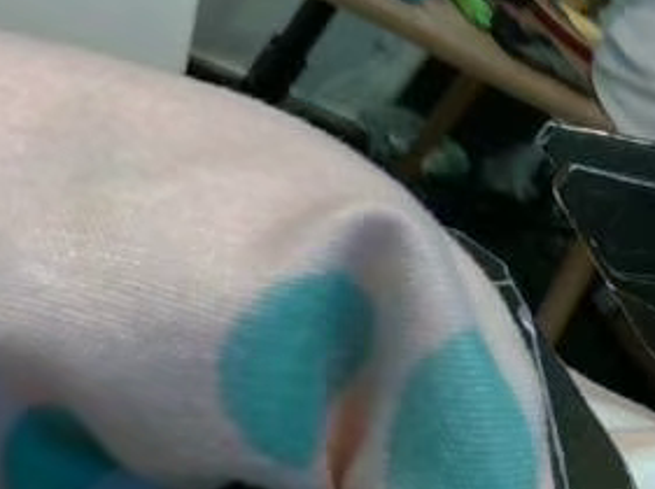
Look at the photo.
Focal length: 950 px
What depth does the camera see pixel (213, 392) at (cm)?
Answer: approximately 5.9 cm
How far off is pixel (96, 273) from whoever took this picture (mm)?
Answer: approximately 59 mm
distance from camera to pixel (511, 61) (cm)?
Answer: approximately 115.0 cm
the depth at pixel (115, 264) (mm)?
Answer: approximately 59 mm
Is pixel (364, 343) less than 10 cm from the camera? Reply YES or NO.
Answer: YES
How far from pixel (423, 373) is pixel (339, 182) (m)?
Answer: approximately 0.014 m
